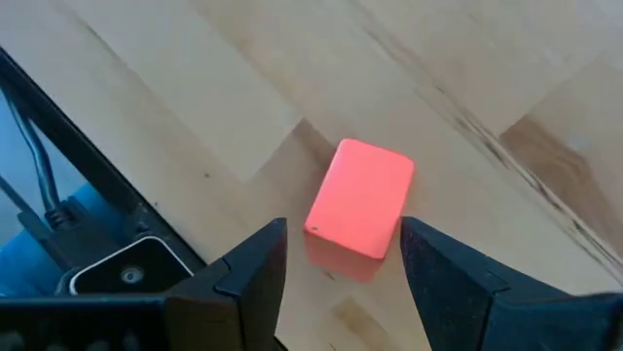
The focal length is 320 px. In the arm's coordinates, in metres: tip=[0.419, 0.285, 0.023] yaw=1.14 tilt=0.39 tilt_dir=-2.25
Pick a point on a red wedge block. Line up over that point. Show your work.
Red wedge block: at (360, 198)
Spot straight below the gripper: (348, 230)
Error right in the picture ≈ 0.002 m
Error up in the picture ≈ 0.010 m
Picture right, in the arm's axes = (cos(yaw), sin(yaw)) = (cos(1.14), sin(1.14)) = (0.418, 0.909)
Picture up, in the arm's axes = (-sin(yaw), cos(yaw)) = (-0.909, 0.418)
Move = error right × picture right + error up × picture up = 0.002 × (0.418, 0.909) + 0.010 × (-0.909, 0.418) = (-0.008, 0.006) m
Target = tip + move = (0.419, 0.285) + (-0.008, 0.006) = (0.411, 0.291) m
Distance to move = √((-0.008)² + 0.006²) = 0.010 m
Lined up before moving (within 0.02 m)? 0.010 < 0.02, so yes
